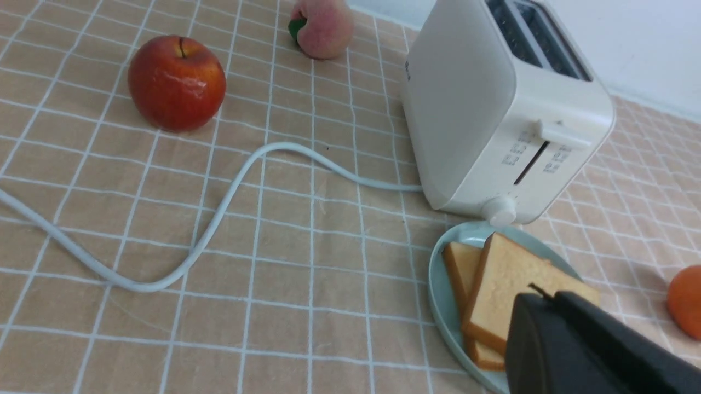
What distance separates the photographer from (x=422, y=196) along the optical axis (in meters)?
0.51

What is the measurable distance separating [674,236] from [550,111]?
1.211 feet

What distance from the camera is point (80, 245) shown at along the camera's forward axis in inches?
13.64

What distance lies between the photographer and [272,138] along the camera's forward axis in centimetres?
48.6

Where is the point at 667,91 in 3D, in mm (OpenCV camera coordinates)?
(556, -199, 882)

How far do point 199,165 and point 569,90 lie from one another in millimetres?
323

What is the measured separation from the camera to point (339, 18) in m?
0.57

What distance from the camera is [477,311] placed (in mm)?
391

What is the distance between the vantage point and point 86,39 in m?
0.47

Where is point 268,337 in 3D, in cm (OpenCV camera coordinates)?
(-6.2, 9.8, 35.8)

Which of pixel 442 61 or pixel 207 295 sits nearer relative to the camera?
pixel 207 295

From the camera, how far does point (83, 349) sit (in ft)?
1.00

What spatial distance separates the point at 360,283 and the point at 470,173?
0.464 ft

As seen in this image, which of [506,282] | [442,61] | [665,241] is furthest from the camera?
[665,241]

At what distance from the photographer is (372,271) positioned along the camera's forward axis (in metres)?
0.43

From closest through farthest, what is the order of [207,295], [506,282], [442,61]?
[207,295], [506,282], [442,61]

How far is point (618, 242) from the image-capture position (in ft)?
1.93

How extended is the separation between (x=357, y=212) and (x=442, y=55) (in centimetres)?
18.5

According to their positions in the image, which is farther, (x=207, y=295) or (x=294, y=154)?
(x=294, y=154)

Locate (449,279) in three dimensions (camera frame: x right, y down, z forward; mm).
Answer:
(84, 68, 440)

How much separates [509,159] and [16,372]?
1.294 ft

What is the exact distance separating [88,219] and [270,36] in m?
0.33
